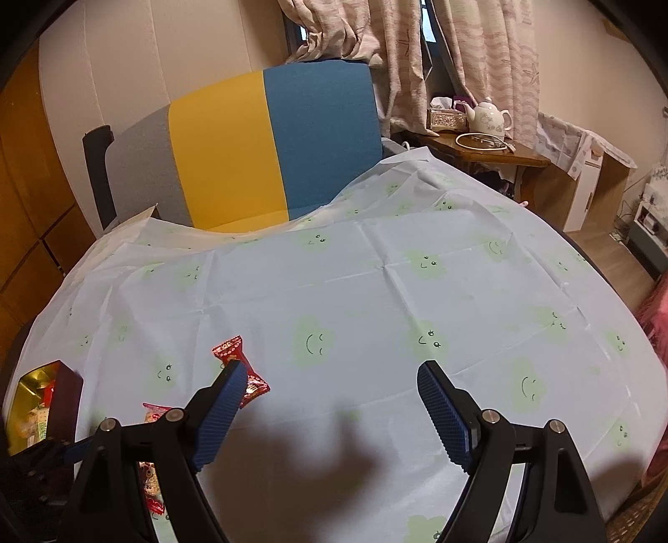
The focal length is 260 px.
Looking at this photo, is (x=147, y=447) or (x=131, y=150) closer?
(x=147, y=447)

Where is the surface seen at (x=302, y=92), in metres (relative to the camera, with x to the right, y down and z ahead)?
(-0.098, -0.667, 0.669)

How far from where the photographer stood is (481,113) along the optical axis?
0.665m

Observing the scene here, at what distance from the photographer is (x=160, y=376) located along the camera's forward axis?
0.249 m

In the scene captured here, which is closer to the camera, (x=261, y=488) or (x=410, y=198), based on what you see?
(x=261, y=488)

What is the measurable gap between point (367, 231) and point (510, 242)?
24.8cm

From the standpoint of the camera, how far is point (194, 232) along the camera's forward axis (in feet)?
2.364

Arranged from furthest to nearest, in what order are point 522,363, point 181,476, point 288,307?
point 288,307
point 522,363
point 181,476

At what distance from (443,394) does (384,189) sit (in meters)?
0.682

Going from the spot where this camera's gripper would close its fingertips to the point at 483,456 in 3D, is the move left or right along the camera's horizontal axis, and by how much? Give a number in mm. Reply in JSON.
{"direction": "right", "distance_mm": 43}

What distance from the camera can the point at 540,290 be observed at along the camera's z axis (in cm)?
27.3

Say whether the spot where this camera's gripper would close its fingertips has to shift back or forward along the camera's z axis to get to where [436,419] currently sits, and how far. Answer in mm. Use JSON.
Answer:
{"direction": "back", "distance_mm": 40}

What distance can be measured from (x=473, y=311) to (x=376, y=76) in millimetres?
953

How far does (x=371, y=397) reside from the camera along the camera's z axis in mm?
220

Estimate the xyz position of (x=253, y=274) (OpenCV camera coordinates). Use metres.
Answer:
(-0.113, -0.025, 0.360)

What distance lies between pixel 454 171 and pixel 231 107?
2.436ft

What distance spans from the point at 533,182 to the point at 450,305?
3.327 feet

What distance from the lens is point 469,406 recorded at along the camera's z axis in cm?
7.7

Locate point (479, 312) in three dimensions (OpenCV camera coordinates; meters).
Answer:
(0.175, 0.025, 0.267)

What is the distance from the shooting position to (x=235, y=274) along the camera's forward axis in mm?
364

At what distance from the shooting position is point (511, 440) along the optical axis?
5.6 cm

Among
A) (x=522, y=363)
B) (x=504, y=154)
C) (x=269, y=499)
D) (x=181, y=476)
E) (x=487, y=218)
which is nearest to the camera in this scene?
(x=181, y=476)

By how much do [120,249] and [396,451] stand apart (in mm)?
723

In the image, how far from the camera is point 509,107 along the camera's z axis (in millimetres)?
777

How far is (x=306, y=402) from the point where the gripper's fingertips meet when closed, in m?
0.119

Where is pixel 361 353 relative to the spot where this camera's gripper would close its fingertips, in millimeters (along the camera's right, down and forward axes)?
(30, 27, 126)

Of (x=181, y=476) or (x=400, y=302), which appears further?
(x=400, y=302)
